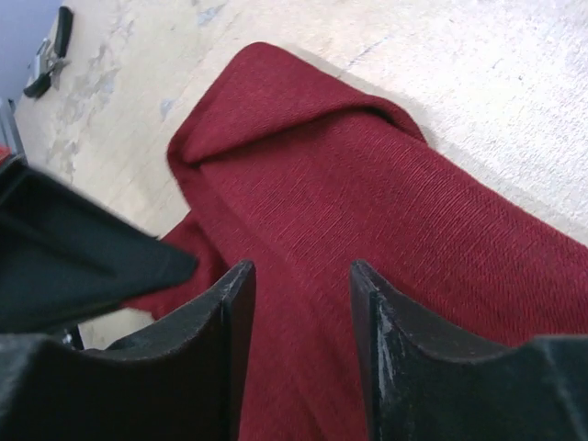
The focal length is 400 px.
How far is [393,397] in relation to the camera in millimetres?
83

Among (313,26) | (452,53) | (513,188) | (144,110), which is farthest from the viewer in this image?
(144,110)

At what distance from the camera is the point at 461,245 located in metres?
0.125

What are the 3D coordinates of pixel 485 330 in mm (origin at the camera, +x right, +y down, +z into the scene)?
(59, 34, 120)

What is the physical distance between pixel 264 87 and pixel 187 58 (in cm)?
12.8

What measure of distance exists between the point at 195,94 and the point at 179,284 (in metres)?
0.143

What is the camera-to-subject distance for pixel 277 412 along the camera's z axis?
162mm

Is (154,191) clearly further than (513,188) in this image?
Yes

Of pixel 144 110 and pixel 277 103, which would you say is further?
pixel 144 110

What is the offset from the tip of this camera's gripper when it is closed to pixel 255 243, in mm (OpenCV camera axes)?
(-21, -7, 38)

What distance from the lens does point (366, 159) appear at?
15.2cm

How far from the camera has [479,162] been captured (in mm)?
144

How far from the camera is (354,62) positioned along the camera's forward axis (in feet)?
0.622

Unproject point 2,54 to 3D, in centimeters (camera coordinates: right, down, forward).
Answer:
(-38.4, -21.9, 53.6)

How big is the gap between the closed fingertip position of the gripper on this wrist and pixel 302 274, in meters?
0.018

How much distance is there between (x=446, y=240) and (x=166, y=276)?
0.392 feet

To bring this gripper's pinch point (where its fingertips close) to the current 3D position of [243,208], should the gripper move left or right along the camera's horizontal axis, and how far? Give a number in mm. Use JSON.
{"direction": "left", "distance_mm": 27}

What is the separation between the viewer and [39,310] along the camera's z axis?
0.502ft

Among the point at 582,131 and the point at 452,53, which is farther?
the point at 452,53

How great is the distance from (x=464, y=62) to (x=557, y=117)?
0.042m

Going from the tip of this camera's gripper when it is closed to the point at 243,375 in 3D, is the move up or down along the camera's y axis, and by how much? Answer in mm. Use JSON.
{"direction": "down", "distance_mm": 33}

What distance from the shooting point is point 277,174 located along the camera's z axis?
0.185m

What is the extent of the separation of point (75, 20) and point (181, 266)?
0.413 metres

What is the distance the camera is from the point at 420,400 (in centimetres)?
6.4

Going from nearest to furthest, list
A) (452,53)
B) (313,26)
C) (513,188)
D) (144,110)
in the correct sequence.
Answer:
(513,188)
(452,53)
(313,26)
(144,110)

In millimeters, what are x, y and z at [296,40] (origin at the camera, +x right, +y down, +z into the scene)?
(1, -98, 218)

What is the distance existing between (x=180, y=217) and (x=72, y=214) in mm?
83
